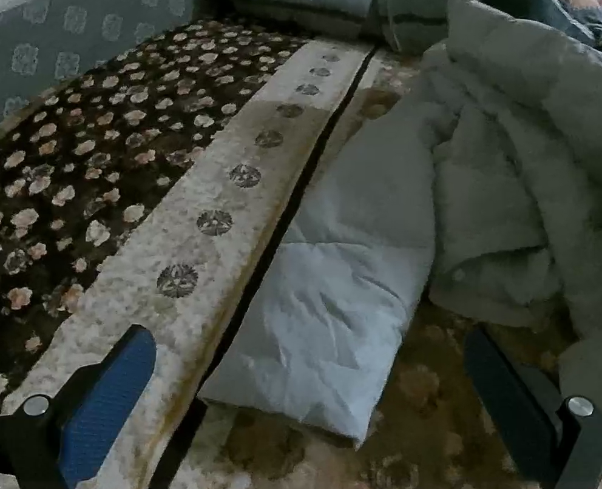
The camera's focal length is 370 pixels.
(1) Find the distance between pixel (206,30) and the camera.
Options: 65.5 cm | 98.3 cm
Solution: 98.3 cm
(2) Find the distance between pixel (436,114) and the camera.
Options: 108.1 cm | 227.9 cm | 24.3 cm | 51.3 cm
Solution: 51.3 cm
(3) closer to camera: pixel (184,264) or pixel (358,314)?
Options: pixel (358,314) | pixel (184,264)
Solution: pixel (358,314)
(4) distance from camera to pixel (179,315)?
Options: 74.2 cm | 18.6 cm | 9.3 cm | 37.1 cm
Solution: 37.1 cm
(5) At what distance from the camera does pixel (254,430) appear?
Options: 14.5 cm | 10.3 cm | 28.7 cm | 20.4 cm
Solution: 28.7 cm
